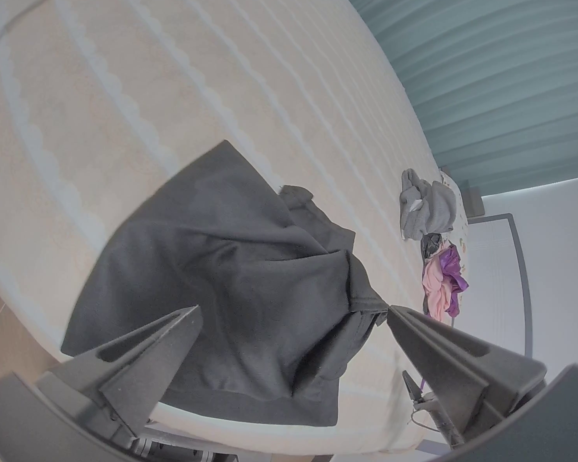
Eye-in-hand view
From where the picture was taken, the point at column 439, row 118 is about 1.092 m away.
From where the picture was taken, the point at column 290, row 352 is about 0.181 m away.
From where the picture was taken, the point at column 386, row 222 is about 0.387 m away.
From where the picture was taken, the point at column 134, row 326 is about 0.107 m away.
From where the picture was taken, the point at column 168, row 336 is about 0.067 m away.
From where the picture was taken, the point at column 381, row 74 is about 0.594 m away.
